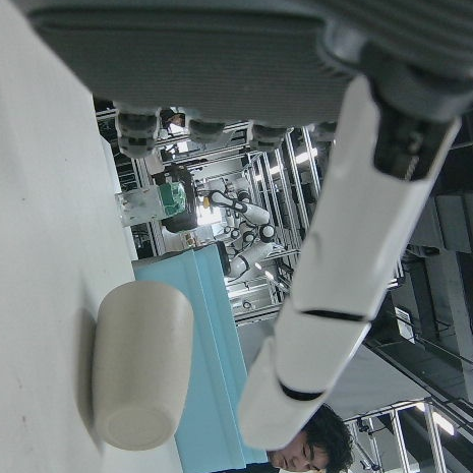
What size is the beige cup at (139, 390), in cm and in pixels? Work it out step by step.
Real span ≈ 12.1 cm
Opposite edges: (135, 450), (148, 282)
Span in the image = √((148 − 135)² + (450 − 282)²) = 169 px
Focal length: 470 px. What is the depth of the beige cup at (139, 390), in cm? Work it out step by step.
Distance from the camera = focal length × real span ÷ span in the image = 470 × 12.1 ÷ 169 = 33.7 cm
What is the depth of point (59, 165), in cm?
40.3
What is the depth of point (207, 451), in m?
0.668
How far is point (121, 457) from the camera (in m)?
0.375
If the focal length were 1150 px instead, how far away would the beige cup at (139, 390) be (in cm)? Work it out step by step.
Distance from the camera = focal length × real span ÷ span in the image = 1150 × 12.1 ÷ 169 = 82.3 cm
